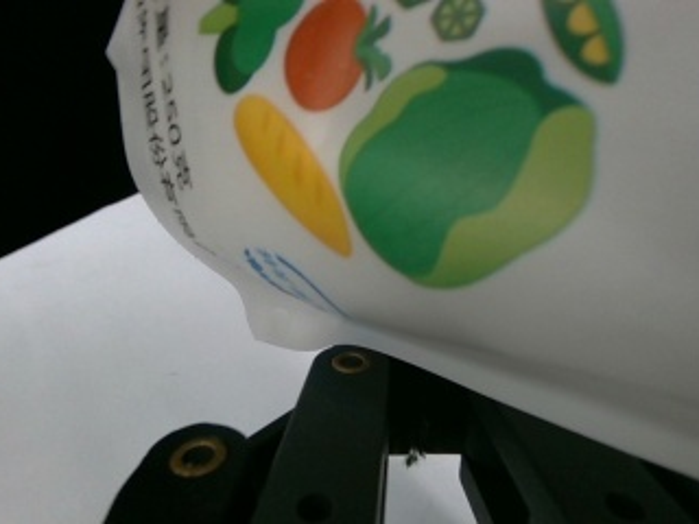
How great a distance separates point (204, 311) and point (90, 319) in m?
0.063

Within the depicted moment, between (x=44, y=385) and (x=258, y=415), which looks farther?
(x=44, y=385)

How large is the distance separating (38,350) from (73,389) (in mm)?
42

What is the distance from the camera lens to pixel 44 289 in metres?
0.274

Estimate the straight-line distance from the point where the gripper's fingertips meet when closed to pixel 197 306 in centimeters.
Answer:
14.7

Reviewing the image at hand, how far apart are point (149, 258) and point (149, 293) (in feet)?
0.109

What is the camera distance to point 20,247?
341 millimetres

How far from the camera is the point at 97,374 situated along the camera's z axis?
21.1 centimetres

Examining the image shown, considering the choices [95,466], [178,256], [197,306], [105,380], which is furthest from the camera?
[178,256]

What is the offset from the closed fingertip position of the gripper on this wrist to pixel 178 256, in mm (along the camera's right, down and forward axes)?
(-108, -9, 156)

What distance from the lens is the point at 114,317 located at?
0.783ft

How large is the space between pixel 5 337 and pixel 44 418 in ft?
0.245

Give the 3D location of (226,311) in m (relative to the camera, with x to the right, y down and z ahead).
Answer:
(-0.057, 0.023, 0.223)

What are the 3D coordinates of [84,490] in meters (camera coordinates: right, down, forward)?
(-0.093, 0.080, 0.168)

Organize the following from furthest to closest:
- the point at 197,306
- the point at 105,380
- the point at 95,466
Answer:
the point at 197,306, the point at 105,380, the point at 95,466

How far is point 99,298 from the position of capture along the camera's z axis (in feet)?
0.835

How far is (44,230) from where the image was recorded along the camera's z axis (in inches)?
13.99

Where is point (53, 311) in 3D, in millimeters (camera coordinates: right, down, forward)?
(-156, 26, 255)

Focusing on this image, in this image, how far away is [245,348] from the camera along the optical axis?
0.665ft

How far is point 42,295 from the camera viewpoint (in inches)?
10.60

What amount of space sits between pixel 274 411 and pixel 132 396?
0.213 feet

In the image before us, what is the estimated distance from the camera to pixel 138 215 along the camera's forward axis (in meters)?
0.318

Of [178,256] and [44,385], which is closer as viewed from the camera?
[44,385]

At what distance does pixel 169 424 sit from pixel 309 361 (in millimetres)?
57
